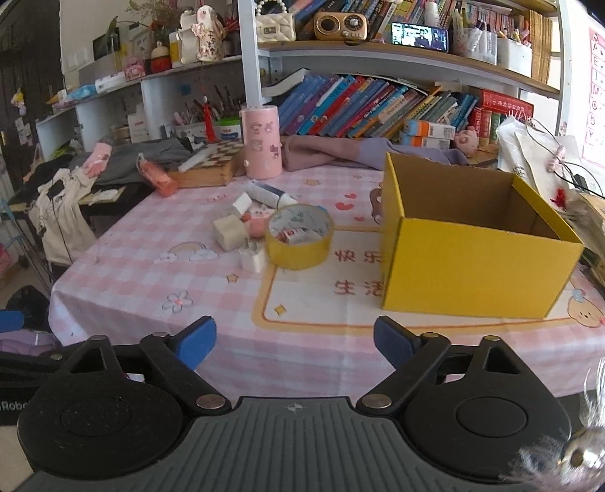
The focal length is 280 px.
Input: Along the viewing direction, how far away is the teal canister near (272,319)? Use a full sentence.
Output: This image doesn't seem to have a teal canister in it.
Input: Is there a pink cylinder in this image? Yes or no?
Output: Yes
Input: Find the chessboard box. Give the pixel, then the depth in cm.
Output: (208,166), 60.2 cm
Input: Give the depth of the spot at pixel (144,52) relative to the camera. Use a full sentence.
Output: In camera coordinates, the spot at pixel (144,52) has a depth of 70.2 cm.
Input: Could you estimate how far the spot at pixel (252,78) is from the camera? Use a full sentence.
Output: In camera coordinates, the spot at pixel (252,78) has a depth of 64.9 cm.
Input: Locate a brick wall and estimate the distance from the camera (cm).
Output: I can't find the brick wall in this picture.
Input: How far from the camera would you say the purple cloth near (340,153) is? Use a full sentence.
Output: In camera coordinates, the purple cloth near (340,153) has a depth of 66.3 cm.
